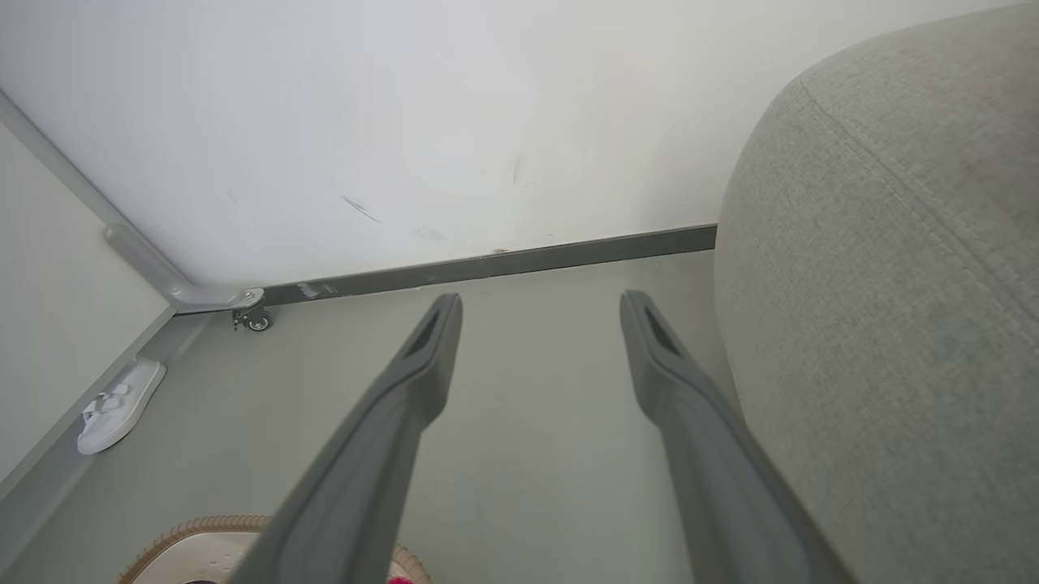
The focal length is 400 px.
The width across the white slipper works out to 7cm.
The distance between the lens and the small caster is 73cm.
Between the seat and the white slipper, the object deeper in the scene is the white slipper.
